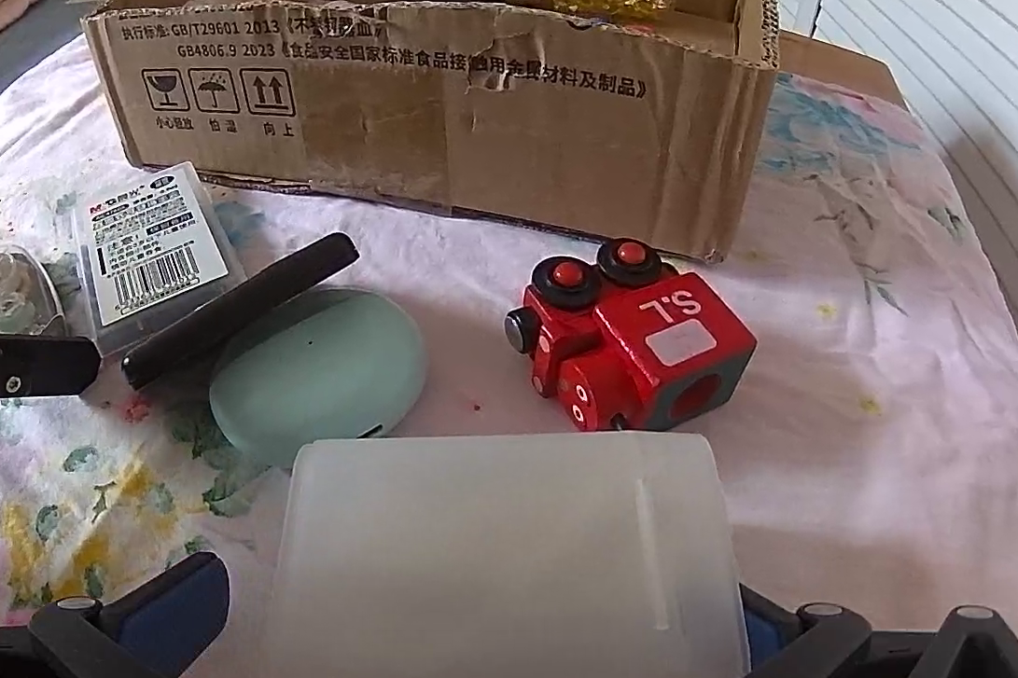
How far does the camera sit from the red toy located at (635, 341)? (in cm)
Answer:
Around 16.8 cm.
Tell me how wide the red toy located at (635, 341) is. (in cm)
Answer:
Around 6.0 cm, I'd say.
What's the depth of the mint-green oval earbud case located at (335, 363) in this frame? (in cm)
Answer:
Somewhere near 17.2 cm.
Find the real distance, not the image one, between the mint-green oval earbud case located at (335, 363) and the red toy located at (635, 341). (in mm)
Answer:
Approximately 75 mm.
